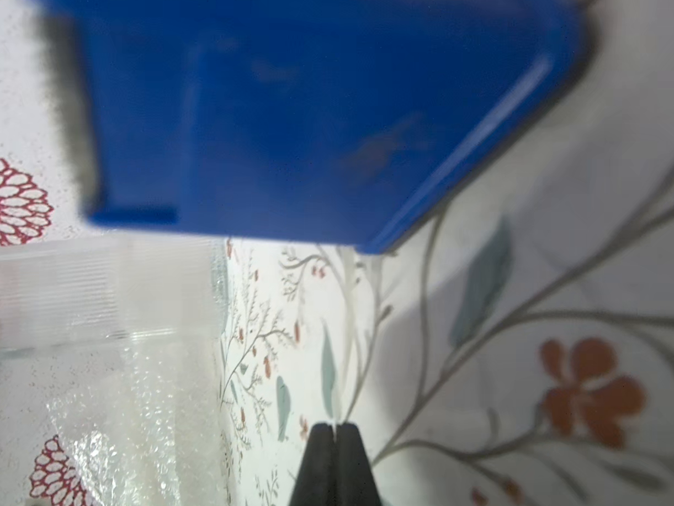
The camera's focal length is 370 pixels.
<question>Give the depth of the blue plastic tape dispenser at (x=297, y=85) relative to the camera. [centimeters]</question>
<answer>4.2 centimeters</answer>
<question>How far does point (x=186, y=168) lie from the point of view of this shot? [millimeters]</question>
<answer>51 millimeters</answer>
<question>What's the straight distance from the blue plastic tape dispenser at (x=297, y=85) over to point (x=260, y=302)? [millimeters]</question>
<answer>178 millimeters</answer>
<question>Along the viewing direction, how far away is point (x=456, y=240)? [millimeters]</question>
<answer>79 millimeters</answer>
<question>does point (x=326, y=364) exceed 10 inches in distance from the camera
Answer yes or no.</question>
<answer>no</answer>
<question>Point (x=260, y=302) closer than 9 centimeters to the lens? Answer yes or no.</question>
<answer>no</answer>
